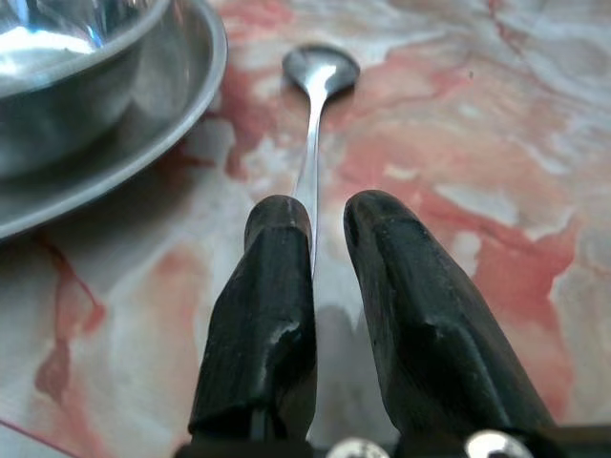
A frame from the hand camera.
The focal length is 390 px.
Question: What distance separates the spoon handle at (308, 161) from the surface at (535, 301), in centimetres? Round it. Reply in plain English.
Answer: The direct distance between the spoon handle at (308, 161) and the surface at (535, 301) works out to 10cm.

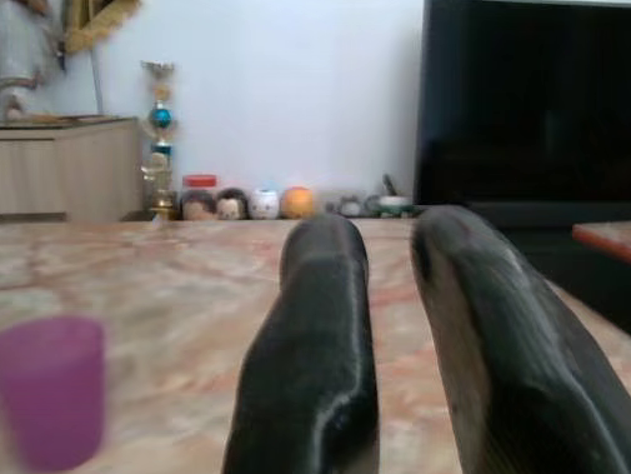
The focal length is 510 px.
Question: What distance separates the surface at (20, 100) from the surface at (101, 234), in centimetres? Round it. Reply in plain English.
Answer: The direct distance between the surface at (20, 100) and the surface at (101, 234) works out to 65cm.

